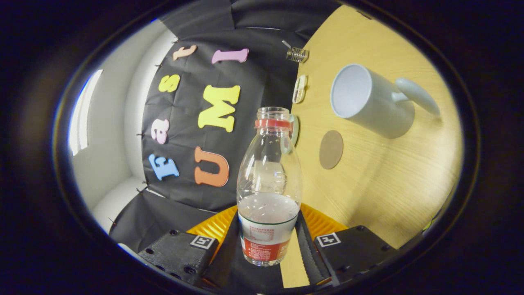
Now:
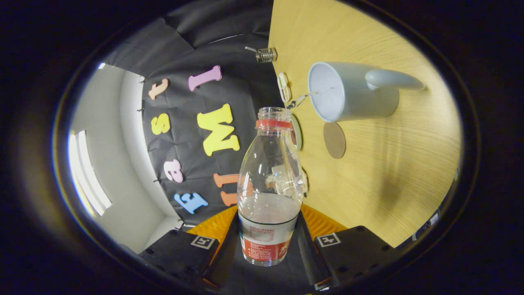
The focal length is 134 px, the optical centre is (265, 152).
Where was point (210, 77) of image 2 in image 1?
[235, 57]
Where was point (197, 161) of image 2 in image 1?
[187, 128]
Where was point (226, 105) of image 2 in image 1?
[238, 86]
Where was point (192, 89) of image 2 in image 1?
[213, 62]
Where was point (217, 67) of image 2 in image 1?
[246, 50]
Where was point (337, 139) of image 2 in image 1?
[334, 149]
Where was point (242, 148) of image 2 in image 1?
[235, 131]
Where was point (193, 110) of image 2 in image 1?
[205, 80]
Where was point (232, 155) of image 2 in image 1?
[222, 134]
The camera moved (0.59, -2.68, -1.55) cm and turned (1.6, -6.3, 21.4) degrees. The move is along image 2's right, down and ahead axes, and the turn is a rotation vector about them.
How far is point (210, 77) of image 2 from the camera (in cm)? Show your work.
Same point in image 1: (235, 57)
Lens distortion: too large to triangulate
Depth ≈ 76.8 cm
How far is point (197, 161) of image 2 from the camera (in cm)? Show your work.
Same point in image 1: (187, 128)
Lens distortion: too large to triangulate
Depth ≈ 95.2 cm
